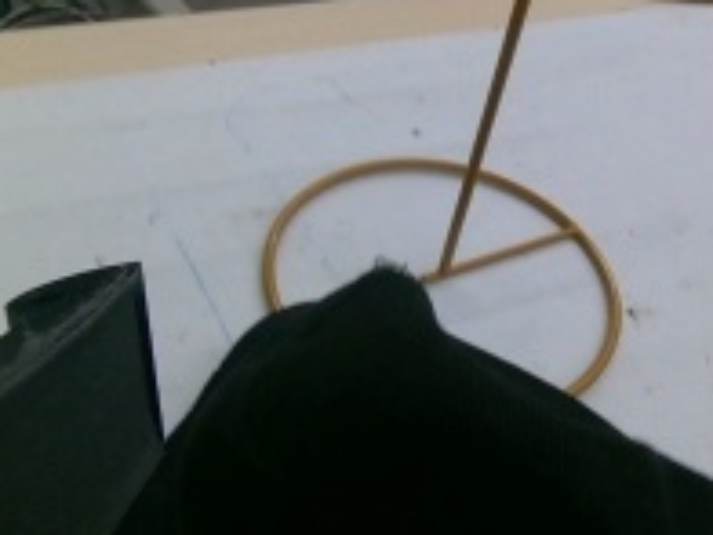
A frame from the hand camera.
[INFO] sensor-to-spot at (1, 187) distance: 36.8cm
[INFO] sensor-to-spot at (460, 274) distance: 35.7cm
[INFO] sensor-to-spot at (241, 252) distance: 35.4cm
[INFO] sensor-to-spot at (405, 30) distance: 53.2cm
